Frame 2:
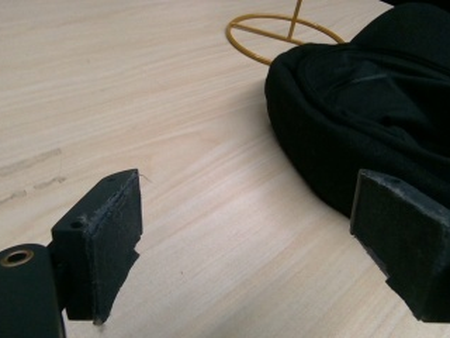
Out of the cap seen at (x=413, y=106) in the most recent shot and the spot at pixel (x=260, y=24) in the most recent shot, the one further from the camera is the spot at pixel (x=260, y=24) in the most recent shot.
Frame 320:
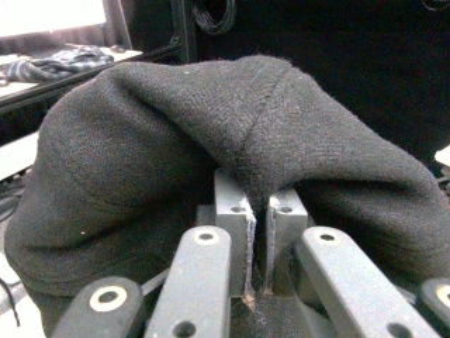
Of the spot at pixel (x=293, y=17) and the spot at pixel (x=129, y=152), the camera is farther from the spot at pixel (x=293, y=17).
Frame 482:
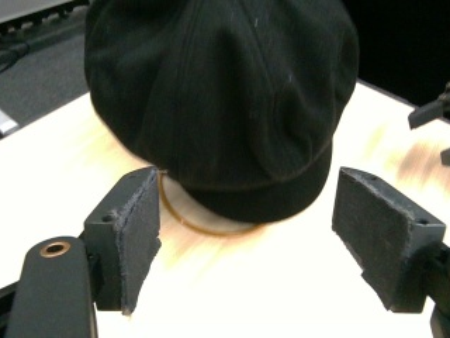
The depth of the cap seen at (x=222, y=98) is 7.0 inches.
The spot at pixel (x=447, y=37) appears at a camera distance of 45.0 inches.
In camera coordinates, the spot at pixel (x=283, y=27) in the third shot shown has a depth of 7.2 inches.
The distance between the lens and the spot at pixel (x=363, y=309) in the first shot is 6.6 inches.
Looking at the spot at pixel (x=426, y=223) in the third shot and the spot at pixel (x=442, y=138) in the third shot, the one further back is the spot at pixel (x=442, y=138) in the third shot.
